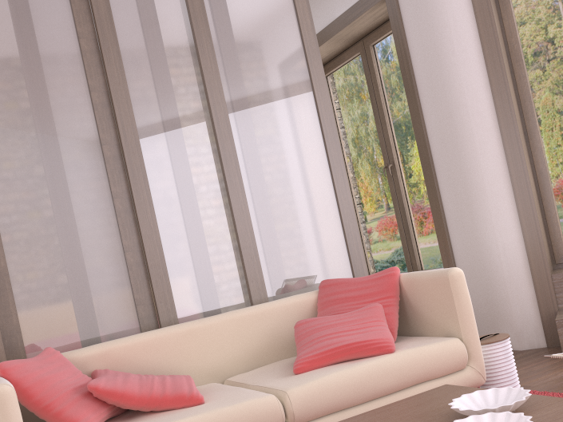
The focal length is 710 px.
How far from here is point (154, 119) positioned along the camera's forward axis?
13.2 ft

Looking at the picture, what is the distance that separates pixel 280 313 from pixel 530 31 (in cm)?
284

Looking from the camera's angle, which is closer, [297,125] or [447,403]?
[447,403]

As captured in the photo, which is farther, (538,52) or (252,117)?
(538,52)

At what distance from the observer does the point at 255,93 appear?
4265mm

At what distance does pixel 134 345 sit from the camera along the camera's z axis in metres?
3.49

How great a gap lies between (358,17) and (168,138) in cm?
251

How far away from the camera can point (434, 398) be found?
2.44 meters

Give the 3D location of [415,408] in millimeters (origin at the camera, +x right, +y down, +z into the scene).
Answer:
(455, 668, 2362)

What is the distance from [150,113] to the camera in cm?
403

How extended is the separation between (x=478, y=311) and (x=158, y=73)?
2.83 meters

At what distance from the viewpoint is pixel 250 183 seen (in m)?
4.17

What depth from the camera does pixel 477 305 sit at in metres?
5.14

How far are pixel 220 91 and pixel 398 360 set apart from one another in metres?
1.91

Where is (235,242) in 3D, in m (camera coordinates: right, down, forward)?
(-0.27, 0.18, 4.12)

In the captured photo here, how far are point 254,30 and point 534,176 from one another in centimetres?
229

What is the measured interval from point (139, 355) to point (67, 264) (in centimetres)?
66

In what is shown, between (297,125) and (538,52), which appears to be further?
(538,52)

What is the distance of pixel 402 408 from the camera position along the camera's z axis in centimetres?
239

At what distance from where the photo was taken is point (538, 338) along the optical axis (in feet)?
15.6

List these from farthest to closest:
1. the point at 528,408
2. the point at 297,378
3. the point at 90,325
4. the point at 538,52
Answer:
1. the point at 538,52
2. the point at 90,325
3. the point at 297,378
4. the point at 528,408

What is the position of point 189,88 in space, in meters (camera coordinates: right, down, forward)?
(-0.53, -0.70, 4.15)

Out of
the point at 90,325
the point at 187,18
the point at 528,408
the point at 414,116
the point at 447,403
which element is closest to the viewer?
the point at 528,408
